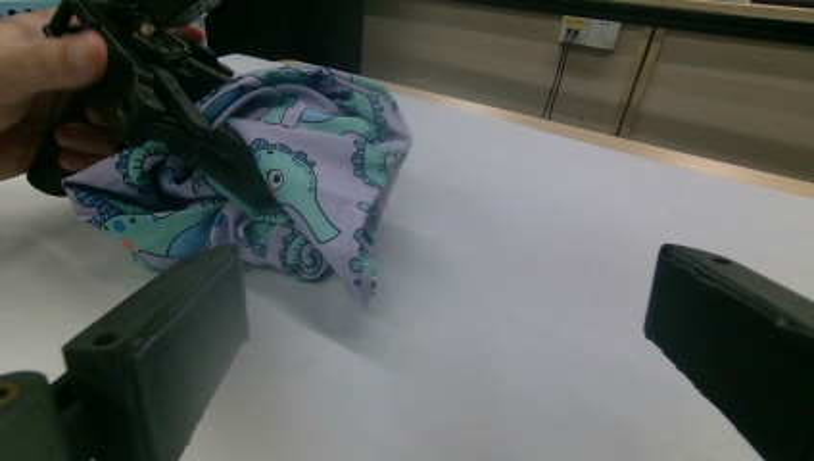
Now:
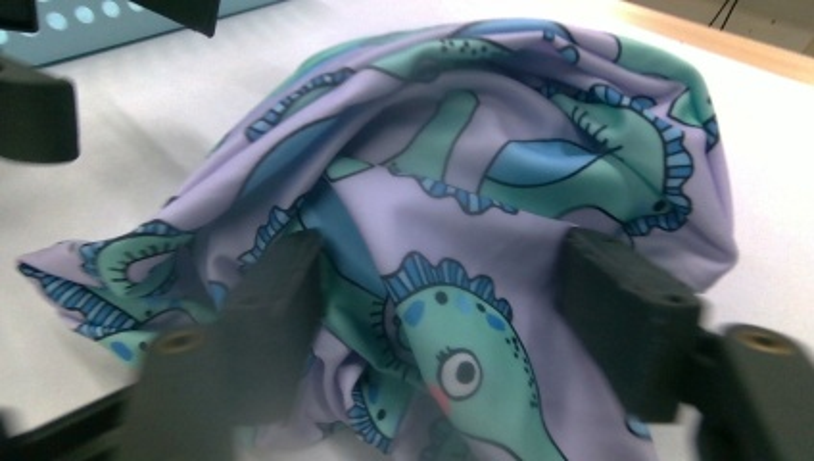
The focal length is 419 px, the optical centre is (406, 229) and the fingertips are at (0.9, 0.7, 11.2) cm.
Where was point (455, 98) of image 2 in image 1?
[287, 97]
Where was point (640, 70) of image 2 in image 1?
[362, 86]
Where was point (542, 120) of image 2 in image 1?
[325, 105]
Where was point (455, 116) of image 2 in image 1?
[286, 103]
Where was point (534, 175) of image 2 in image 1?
[318, 118]
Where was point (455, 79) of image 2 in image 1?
[286, 87]
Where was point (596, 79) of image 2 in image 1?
[342, 87]
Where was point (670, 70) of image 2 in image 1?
[375, 87]
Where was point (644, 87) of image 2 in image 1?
[364, 92]
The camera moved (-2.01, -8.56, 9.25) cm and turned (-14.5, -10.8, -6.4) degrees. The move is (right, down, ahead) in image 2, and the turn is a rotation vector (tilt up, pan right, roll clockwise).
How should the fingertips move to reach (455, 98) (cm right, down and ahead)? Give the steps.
In image 1: (287, 97)
Lens distortion: small
With the camera's turn undone = (287, 97) rotated by (14.5, 10.8, 6.4) degrees = (383, -35)
Disparity in y = -35 - 98 = -133 px
Pixels from centre = -35 - 229 = -264 px
Depth = (focal length · move down - pixels from centre · move ahead) / disparity = (419 · (-8.56) - (-264) · 9.25) / (-133) = (-3586.64 - (-2442)) / (-133) = -1144.64 / (-133) = 8.6 cm
Right of the camera = (x - centre x) · depth / focal length = (455 - 406) · 8.6 / 419 = 1.0 cm
Down from the camera = (y - centre y) · depth / focal length = (98 - 229) · 8.6 / 419 = -2.7 cm
From the fingertips = (right, down, depth) - fingertips = (1.0, -2.7, 8.6) - (0.9, 0.7, 11.2) = (0.1, -3.4, -2.6) cm
Between the fingers? no
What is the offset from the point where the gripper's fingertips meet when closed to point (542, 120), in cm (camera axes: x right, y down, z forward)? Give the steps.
In image 1: (325, 105)
Lens distortion: small
With the camera's turn undone = (325, 105) rotated by (14.5, 10.8, 6.4) degrees = (423, -24)
Disparity in y = -24 - 120 = -144 px
Pixels from centre = -24 - 229 = -253 px
Depth = (focal length · move down - pixels from centre · move ahead) / disparity = (419 · (-8.56) - (-253) · 9.25) / (-144) = (-3586.64 - (-2340.25)) / (-144) = -1246.39 / (-144) = 8.7 cm
Right of the camera = (x - centre x) · depth / focal length = (542 - 406) · 8.7 / 419 = 2.8 cm
Down from the camera = (y - centre y) · depth / focal length = (120 - 229) · 8.7 / 419 = -2.3 cm
From the fingertips = (right, down, depth) - fingertips = (2.8, -2.3, 8.7) - (0.9, 0.7, 11.2) = (1.9, -3.0, -2.5) cm
Between the fingers? no
